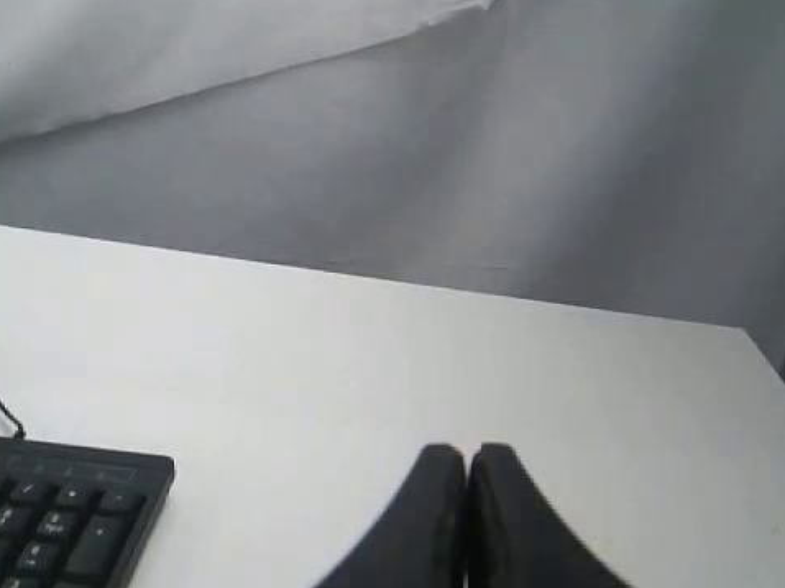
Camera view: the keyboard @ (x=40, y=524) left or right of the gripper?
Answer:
Left
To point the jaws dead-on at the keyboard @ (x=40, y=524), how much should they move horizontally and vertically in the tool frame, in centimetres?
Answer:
Left: 17.6 cm, down: 13.2 cm
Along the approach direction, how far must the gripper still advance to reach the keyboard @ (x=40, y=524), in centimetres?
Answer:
19.8 cm
